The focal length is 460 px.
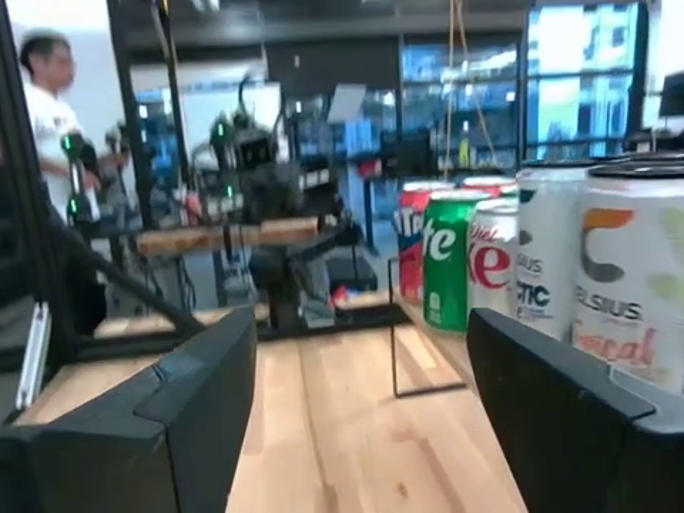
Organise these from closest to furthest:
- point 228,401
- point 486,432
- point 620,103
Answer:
1. point 228,401
2. point 486,432
3. point 620,103

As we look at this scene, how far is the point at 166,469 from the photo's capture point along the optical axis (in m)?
0.06

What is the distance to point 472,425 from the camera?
1.782 ft

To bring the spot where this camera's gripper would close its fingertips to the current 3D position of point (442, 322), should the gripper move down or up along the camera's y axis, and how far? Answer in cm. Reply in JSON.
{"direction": "down", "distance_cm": 4.0}

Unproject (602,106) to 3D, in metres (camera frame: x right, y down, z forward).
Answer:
(2.216, -1.283, 3.948)

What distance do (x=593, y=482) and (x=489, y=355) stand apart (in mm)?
33

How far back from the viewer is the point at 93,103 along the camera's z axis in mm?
2758

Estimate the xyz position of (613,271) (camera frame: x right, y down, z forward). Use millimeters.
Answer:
(127, 7, 218)

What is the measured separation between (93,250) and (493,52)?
377.9 cm

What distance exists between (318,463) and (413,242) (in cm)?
26.0

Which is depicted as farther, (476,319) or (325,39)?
(325,39)

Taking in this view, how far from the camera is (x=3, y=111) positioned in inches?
23.89

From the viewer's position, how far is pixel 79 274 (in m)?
0.72

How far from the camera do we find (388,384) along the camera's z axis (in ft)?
2.14

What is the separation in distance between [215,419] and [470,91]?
13.105 feet

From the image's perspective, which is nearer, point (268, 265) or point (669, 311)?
point (669, 311)

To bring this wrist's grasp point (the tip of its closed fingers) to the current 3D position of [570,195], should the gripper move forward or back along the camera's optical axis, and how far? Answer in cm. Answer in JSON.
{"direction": "forward", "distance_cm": 13.0}

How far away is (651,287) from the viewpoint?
0.698 feet

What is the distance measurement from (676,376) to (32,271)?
77.0cm

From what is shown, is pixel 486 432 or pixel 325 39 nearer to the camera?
pixel 486 432

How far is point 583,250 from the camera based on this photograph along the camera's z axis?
22.7 centimetres

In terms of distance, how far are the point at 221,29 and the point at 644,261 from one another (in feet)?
11.83

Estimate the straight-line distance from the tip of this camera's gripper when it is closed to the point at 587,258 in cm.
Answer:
16.2

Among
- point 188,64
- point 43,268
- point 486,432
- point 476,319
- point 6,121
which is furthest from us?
point 188,64

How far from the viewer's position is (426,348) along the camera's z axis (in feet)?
2.45

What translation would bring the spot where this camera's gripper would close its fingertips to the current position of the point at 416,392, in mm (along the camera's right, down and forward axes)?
(92, 165, 513)

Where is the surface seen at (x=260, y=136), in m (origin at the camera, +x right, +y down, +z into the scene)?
(-0.117, -0.171, 0.653)
